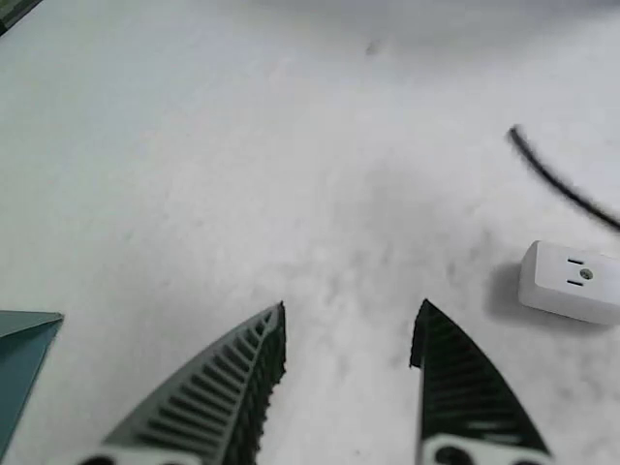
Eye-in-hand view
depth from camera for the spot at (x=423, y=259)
The camera is 244 mm from the spot at (x=423, y=259).
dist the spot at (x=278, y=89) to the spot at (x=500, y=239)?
Around 196 mm.
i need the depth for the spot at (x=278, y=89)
337 mm or so.
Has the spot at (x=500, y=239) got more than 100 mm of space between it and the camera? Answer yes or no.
Yes
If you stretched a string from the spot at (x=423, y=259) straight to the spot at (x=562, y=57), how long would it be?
Roughly 208 mm in a straight line.
